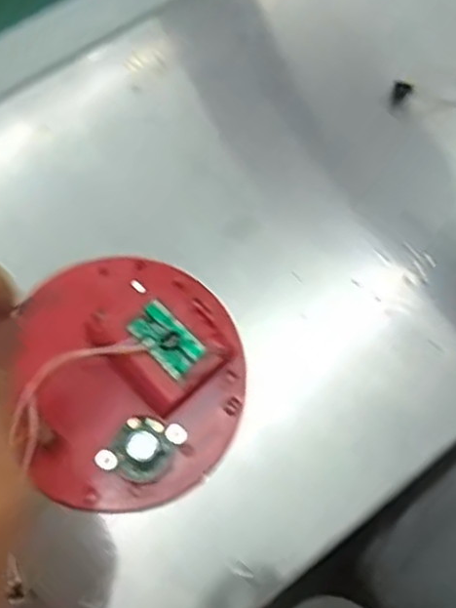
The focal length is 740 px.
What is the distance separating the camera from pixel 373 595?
53.5 cm

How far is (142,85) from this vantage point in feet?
1.407

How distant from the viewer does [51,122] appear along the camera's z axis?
42.0cm

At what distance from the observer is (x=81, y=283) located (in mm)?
372

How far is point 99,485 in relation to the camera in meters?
0.344

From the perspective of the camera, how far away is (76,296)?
0.368 meters

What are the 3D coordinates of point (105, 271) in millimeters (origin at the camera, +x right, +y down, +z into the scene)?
(-63, -17, 378)

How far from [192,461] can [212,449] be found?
0.037 ft

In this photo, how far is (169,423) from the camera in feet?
1.153

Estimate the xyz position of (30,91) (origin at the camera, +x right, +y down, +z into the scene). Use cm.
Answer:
(-11.7, -12.5, 42.6)

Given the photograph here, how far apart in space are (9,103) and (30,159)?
0.041 m

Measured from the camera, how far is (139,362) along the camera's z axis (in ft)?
1.153

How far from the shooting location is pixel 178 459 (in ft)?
1.153

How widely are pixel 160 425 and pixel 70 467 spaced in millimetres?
46

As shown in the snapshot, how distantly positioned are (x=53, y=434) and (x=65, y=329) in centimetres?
5.0

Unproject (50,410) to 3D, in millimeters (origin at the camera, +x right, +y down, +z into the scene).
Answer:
(-85, 50, 353)
